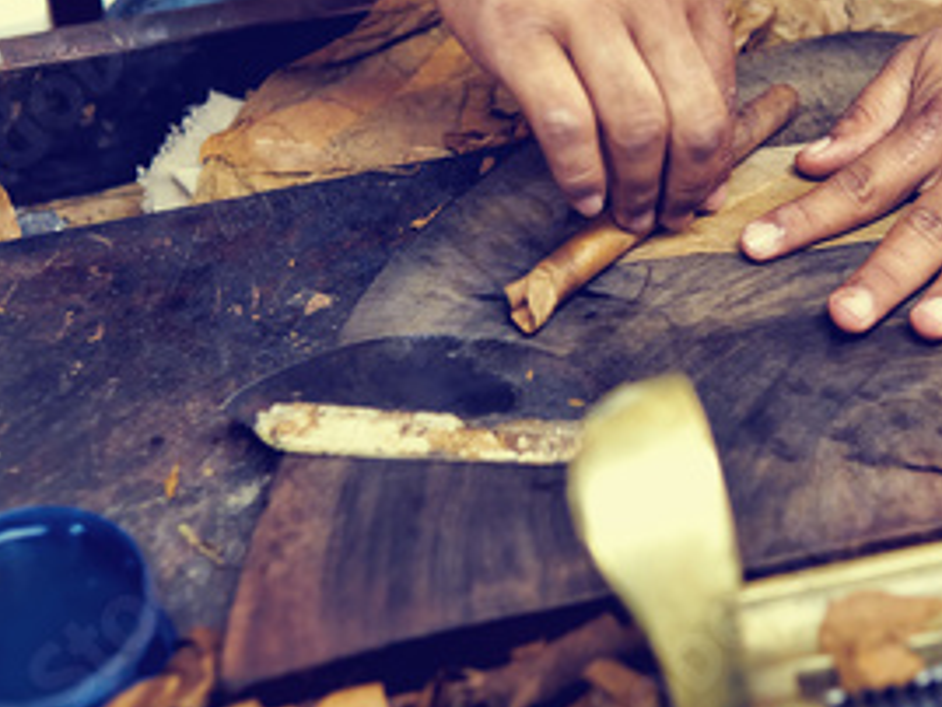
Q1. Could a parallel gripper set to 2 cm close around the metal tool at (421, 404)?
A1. no

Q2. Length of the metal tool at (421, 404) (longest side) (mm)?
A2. 132 mm

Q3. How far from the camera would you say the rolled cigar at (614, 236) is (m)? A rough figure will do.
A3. 0.65 m

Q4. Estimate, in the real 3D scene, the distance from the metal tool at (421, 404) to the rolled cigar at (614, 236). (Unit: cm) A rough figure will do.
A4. 10 cm

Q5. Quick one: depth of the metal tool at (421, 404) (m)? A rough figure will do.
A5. 0.59 m

